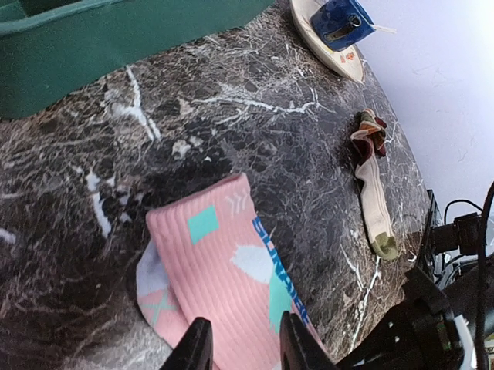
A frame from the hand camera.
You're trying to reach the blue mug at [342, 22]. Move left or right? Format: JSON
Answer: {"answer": "right"}
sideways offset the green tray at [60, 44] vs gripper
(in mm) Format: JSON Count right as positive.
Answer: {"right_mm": -80}
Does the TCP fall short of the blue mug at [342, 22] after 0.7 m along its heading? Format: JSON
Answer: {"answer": false}
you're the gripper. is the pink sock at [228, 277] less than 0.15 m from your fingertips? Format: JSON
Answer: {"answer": true}
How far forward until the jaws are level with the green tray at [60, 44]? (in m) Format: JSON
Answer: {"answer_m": 0.041}
